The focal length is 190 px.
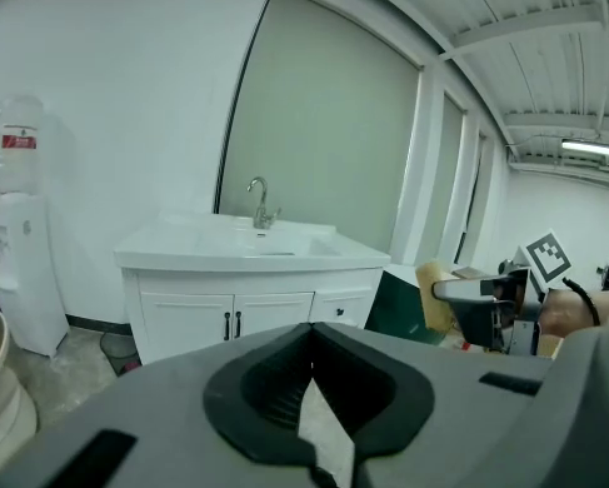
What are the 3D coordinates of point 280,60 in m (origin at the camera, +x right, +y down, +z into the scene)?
(-0.164, -1.215, 0.932)

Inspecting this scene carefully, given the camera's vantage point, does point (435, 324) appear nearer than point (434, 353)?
No

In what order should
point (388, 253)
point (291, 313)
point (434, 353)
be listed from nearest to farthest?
point (434, 353) → point (291, 313) → point (388, 253)

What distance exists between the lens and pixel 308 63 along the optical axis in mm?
999

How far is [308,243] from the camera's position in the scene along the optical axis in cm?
110.3

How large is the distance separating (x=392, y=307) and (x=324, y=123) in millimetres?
1315

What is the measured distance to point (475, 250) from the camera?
8.014 feet

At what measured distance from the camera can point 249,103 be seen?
0.962m

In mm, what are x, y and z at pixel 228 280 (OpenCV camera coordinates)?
(-238, 117, 565)

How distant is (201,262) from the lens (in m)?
0.505

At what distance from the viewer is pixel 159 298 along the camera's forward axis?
19.40 inches

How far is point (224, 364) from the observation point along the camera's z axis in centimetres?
6.5

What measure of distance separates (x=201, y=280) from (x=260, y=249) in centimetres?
46.8

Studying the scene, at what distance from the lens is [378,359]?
0.223 ft

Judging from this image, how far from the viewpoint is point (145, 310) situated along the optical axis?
19.04 inches

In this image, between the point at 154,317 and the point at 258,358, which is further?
the point at 154,317

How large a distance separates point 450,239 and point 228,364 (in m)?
2.943

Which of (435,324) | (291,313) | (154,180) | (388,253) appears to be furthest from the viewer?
(388,253)

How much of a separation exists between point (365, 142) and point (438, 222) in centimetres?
149.7

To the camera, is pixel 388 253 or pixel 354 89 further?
pixel 388 253

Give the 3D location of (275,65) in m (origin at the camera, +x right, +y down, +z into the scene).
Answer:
(-0.195, -1.165, 0.934)

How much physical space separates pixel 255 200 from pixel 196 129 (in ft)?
1.749

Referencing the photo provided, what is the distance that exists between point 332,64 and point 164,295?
67.94 inches
